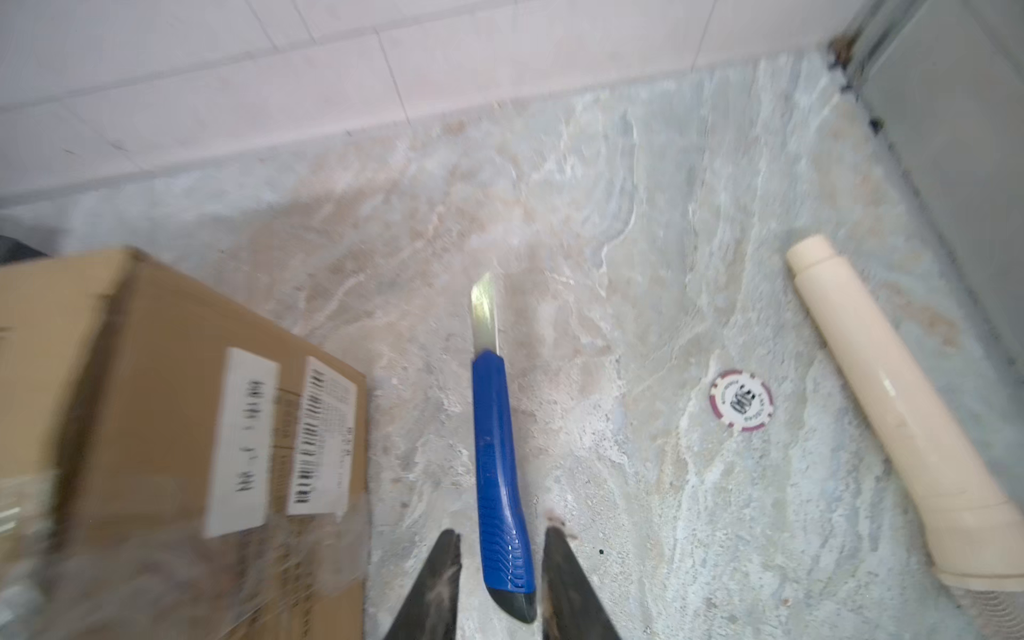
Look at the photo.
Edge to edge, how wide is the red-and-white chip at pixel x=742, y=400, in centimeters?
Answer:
4.2 cm
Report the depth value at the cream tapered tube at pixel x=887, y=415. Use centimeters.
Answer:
22.0 cm
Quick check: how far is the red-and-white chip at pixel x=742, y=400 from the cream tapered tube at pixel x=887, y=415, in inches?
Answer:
2.9 in
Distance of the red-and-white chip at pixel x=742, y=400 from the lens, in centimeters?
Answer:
25.3 cm
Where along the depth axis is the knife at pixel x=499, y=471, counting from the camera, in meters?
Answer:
0.204 m
